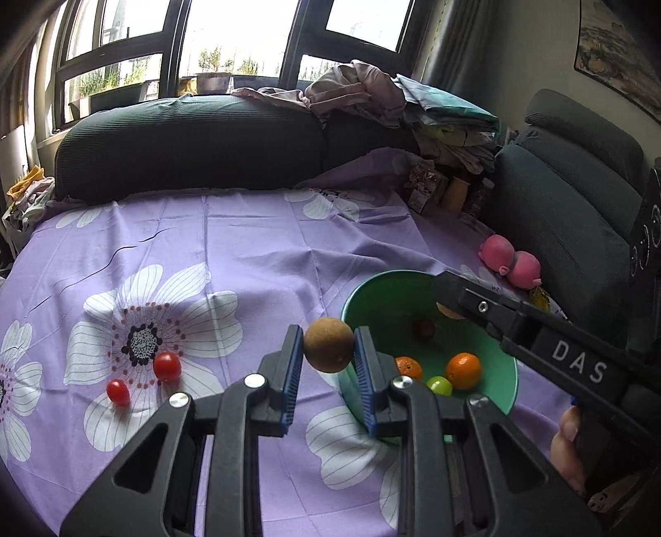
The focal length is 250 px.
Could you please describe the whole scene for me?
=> The photo shows an indoor space with a purple floral cloth spread out in front of dark cushioned seating, with windows and potted plants behind. A black gripper is in the foreground, and there is a green bowl containing some round items. Folded fabrics are piled up near the windows, and a pink object lies to the right.
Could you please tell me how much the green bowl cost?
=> I'm sorry, but I can't tell the bowl's price from a photo.
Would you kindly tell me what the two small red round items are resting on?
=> The purple floral cloth.
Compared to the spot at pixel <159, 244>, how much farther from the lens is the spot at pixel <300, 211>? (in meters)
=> My estimate is 0.146 m.
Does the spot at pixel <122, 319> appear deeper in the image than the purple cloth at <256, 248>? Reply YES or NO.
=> NO
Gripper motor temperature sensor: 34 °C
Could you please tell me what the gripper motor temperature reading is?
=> The gripper motor temperature reading is 34 °C.
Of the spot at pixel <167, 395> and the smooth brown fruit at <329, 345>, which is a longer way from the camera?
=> Looks like the spot at pixel <167, 395>.
